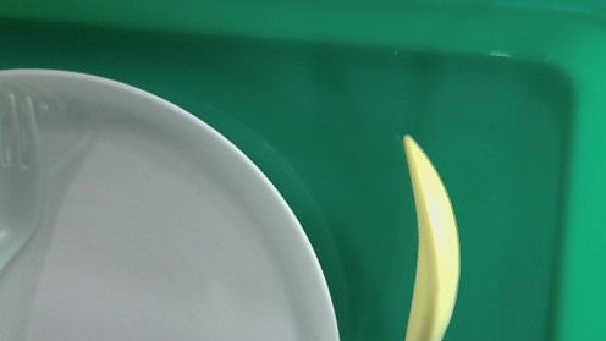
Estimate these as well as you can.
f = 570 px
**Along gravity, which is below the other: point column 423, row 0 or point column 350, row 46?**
point column 350, row 46

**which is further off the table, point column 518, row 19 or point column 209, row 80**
point column 518, row 19

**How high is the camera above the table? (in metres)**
0.191 m

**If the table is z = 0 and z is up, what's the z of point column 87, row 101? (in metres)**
0.017 m

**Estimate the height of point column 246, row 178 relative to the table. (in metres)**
0.016 m

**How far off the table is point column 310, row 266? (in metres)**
0.017 m

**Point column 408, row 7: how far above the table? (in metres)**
0.027 m

